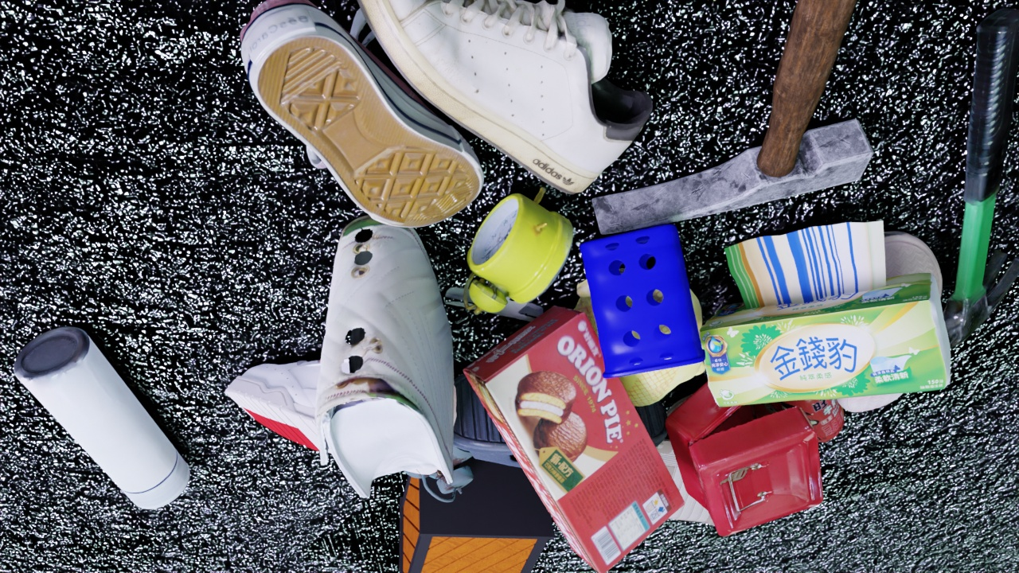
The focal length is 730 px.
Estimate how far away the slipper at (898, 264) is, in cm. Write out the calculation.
Edges: (915, 236), (866, 412)
Physical size across the view ≈ 18.5 cm
Size in pixels = √((915 − 866)² + (412 − 236)²) = 183 px
Depth = focal length × physical size ÷ size in pixels = 730 × 18.5 ÷ 183 = 73.8 cm
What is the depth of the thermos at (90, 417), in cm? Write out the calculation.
Edges: (35, 338), (179, 495)
Physical size across the view ≈ 21.4 cm
Size in pixels = √((179 − 35)² + (495 − 338)²) = 213 px
Depth = focal length × physical size ÷ size in pixels = 730 × 21.4 ÷ 213 = 73.3 cm
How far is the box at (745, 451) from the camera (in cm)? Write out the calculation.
Edges: (706, 385), (754, 526)
Physical size across the view ≈ 16.3 cm
Size in pixels = √((754 − 706)² + (526 − 385)²) = 149 px
Depth = focal length × physical size ÷ size in pixels = 730 × 16.3 ÷ 149 = 79.9 cm
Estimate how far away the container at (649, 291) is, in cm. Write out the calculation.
Edges: (628, 232), (655, 371)
Physical size across the view ≈ 12.1 cm
Size in pixels = √((655 − 628)² + (371 − 232)²) = 142 px
Depth = focal length × physical size ÷ size in pixels = 730 × 12.1 ÷ 142 = 62.2 cm
